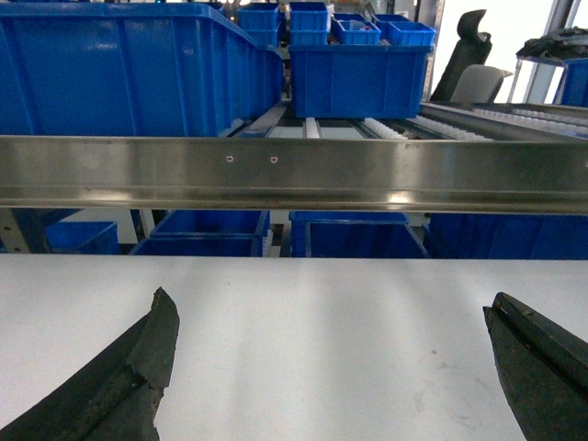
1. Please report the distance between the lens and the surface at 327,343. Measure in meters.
0.426
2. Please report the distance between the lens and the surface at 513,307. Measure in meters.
0.091
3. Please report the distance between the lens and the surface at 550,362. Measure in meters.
0.076
